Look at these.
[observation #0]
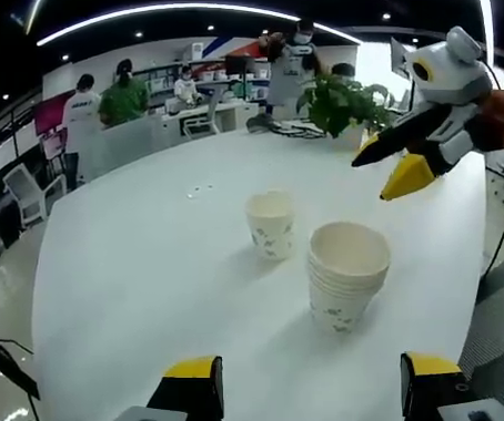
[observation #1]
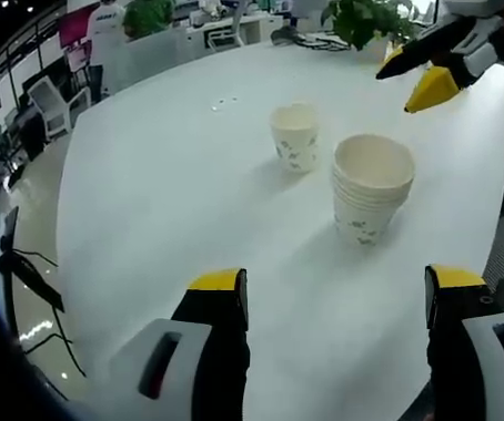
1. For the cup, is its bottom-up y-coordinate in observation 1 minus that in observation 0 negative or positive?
positive
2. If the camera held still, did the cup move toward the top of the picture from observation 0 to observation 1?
yes
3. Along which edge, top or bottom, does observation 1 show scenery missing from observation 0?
bottom
